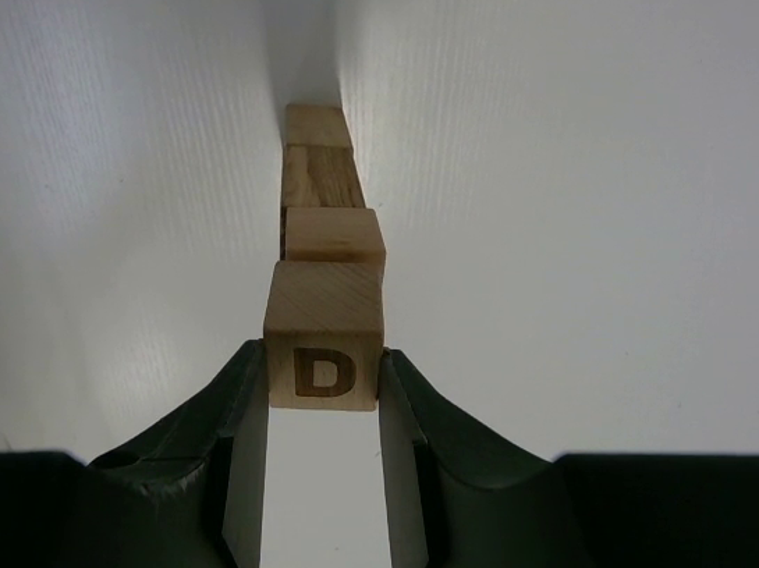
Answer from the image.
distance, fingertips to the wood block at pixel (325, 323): 1.8 centimeters.
